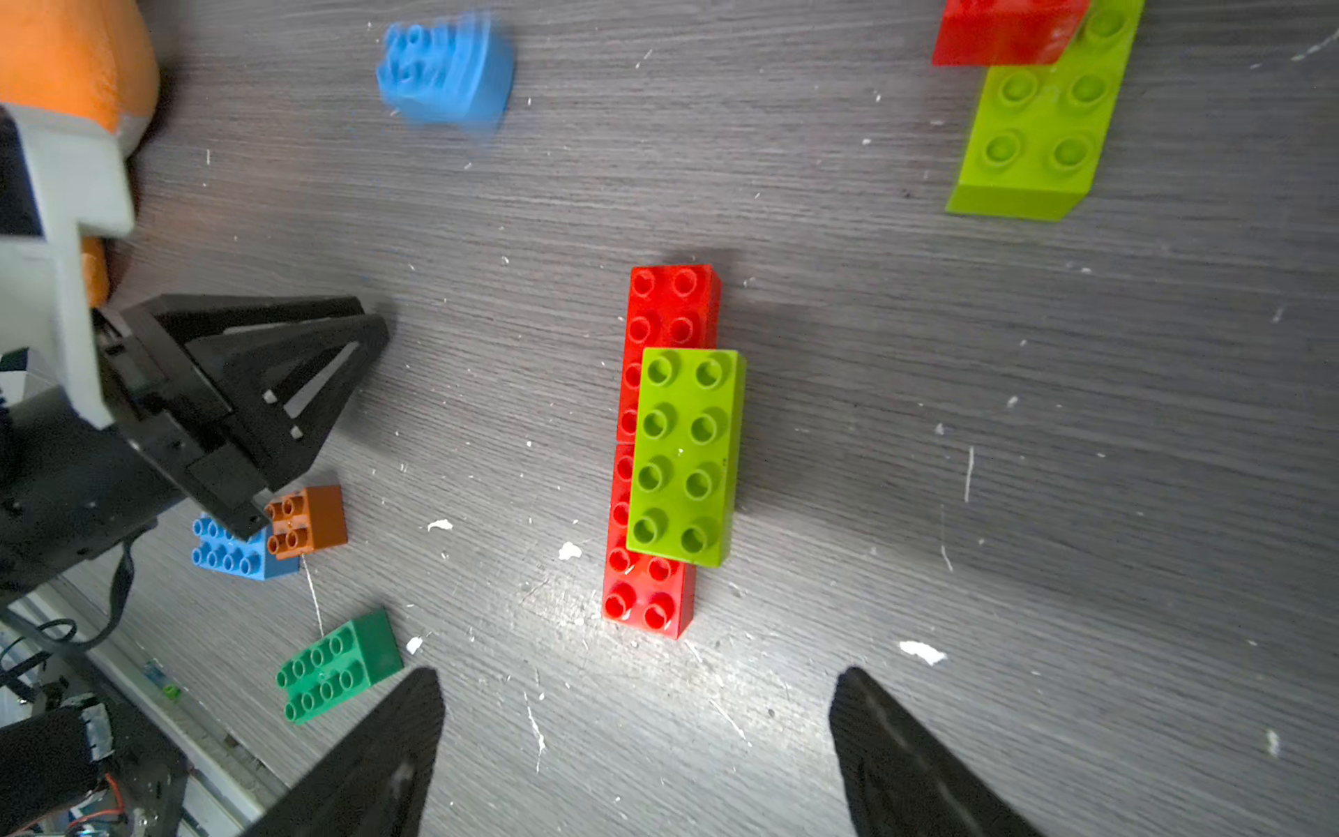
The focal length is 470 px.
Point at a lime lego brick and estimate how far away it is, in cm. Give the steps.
Pixel: (690, 405)
Edges: (634, 450), (736, 460)
Apparent span = sqrt((736 - 634)^2 + (460 - 450)^2) = 102 px
Physical span ≈ 3.4 cm
Depth = focal length * physical span / apparent span = 470 * 3.4 / 102 = 15.7 cm
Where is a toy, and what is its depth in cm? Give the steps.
Pixel: (351, 660)
Edges: (321, 640), (353, 696)
Apparent span = sqrt((353 - 321)^2 + (696 - 640)^2) = 64 px
Physical span ≈ 3.3 cm
Depth = focal length * physical span / apparent span = 470 * 3.3 / 64 = 24.2 cm
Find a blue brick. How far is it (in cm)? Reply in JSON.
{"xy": [234, 556], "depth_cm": 27.1}
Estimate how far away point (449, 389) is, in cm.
23.9
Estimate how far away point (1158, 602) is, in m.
0.134
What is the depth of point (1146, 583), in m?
0.135
